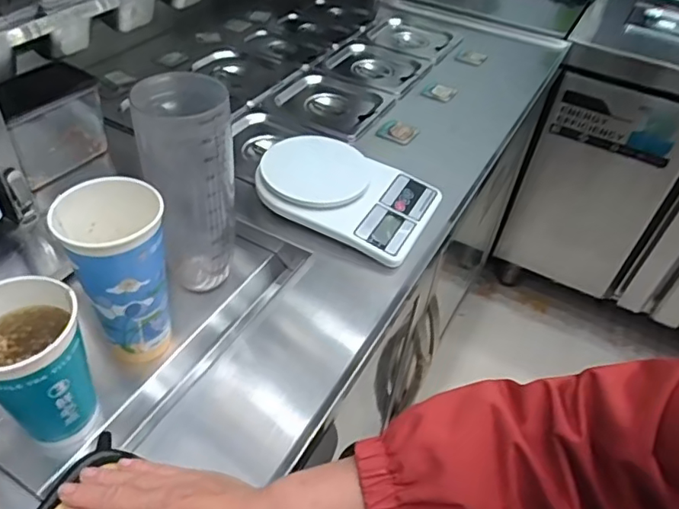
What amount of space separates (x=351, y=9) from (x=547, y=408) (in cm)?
96.0

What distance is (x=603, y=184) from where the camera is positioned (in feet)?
3.95

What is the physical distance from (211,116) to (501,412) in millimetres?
320

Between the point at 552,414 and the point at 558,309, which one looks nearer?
the point at 552,414

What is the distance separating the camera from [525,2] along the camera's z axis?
4.257 ft

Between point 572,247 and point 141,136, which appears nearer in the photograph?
point 141,136

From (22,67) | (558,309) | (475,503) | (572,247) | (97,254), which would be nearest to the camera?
(475,503)

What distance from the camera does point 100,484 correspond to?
1.296ft

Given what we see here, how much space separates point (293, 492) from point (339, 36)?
853 mm

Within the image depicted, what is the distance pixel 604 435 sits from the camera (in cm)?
31.5

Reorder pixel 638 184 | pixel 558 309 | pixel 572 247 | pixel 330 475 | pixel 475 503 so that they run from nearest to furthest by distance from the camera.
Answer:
pixel 475 503 < pixel 330 475 < pixel 638 184 < pixel 572 247 < pixel 558 309

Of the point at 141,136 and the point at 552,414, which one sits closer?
the point at 552,414

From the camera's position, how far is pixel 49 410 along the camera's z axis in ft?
1.37

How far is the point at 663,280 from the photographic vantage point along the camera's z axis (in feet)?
4.25

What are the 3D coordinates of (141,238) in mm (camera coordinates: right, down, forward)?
(-159, -13, 431)

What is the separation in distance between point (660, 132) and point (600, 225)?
0.808 feet

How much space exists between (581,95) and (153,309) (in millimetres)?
958

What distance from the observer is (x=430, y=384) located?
135.0cm

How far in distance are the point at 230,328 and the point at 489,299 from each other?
3.204 ft

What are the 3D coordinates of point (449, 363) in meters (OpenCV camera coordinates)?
(0.274, 0.270, 1.375)

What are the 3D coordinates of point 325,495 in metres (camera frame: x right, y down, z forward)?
(-0.010, 0.158, 0.359)

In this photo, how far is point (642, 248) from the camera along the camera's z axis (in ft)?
4.16

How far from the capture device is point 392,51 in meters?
1.00
